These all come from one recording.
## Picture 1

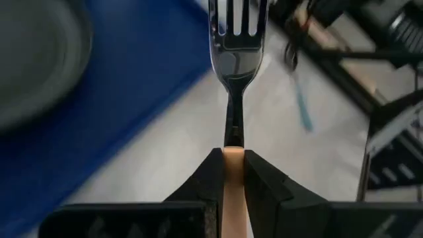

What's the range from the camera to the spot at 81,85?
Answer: Roughly 10.3 in.
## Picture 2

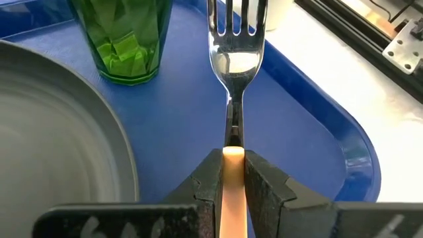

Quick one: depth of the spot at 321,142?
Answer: I'd say 8.9 in.
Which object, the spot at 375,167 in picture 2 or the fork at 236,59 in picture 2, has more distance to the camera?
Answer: Farther: the spot at 375,167 in picture 2
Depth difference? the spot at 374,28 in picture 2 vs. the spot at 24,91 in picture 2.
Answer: It's 7.6 in farther away.
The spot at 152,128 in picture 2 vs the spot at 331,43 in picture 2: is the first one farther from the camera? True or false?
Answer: False.
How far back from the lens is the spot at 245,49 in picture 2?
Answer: The depth is 4.6 in.
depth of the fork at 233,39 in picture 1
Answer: Close to 4.6 in.
